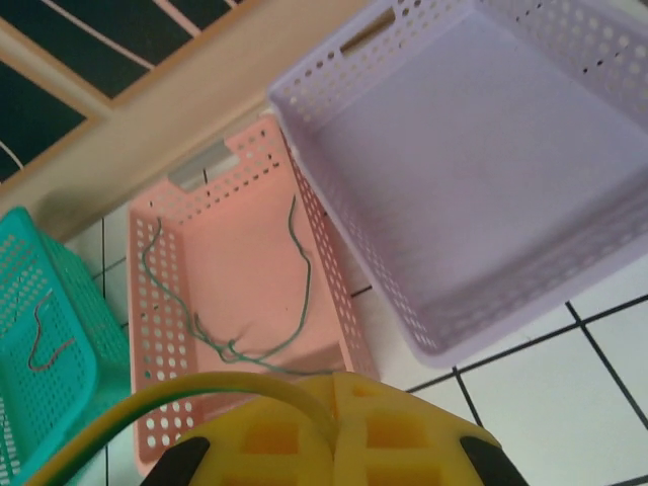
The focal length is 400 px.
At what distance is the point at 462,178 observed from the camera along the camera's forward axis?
377 millimetres

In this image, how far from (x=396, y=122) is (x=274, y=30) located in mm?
202

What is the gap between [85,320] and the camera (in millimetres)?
434

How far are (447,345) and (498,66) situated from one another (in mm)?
286

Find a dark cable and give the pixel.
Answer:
(38, 330)

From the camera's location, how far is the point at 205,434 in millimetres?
65

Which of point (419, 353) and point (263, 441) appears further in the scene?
point (419, 353)

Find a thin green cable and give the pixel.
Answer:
[307, 274]

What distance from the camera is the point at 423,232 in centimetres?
37.5

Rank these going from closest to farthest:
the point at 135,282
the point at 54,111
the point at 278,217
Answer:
the point at 135,282 < the point at 278,217 < the point at 54,111

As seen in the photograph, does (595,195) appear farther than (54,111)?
No

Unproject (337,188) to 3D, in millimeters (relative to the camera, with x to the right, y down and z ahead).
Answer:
(14, -60, 413)

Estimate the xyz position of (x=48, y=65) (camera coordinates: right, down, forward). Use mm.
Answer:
(-316, -208, 454)

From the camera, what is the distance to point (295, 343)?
1.293 feet

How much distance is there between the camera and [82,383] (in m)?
0.51

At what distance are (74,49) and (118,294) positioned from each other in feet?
0.99

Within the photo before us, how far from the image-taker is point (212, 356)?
43.1 centimetres

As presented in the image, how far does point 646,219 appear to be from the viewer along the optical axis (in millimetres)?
297

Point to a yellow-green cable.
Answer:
(152, 390)

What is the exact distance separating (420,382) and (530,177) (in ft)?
0.66
